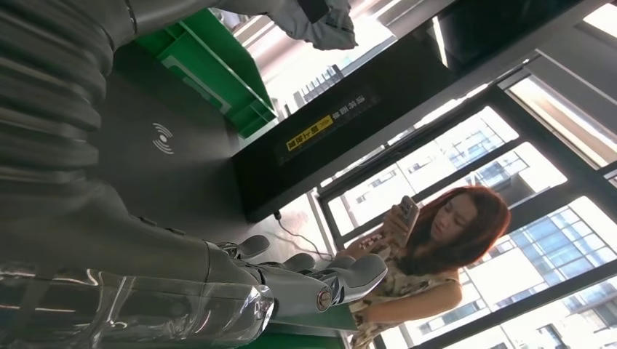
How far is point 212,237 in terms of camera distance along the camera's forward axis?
0.47 meters

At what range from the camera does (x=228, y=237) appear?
20.15 inches

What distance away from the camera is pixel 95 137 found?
37.5 cm

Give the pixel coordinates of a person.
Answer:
(429, 246)
